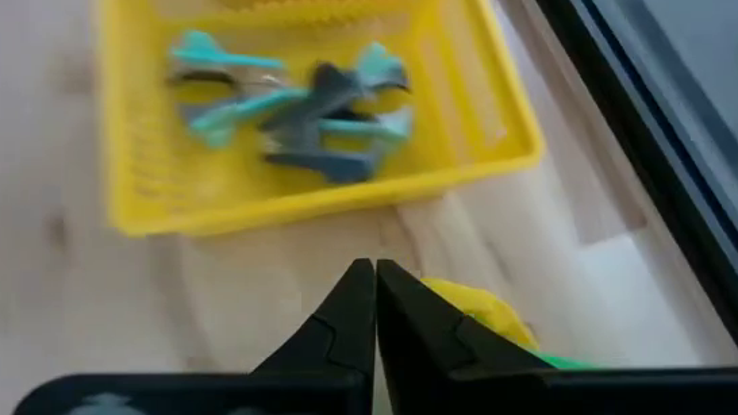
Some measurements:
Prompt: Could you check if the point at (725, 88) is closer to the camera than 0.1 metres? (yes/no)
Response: no

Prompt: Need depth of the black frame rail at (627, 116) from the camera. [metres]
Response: about 0.238 metres

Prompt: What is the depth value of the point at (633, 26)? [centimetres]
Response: about 27.0 centimetres

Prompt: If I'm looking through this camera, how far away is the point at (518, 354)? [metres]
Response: about 0.064 metres

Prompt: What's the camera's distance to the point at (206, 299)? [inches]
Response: about 7.3 inches

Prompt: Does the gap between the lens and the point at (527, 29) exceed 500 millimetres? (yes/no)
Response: no

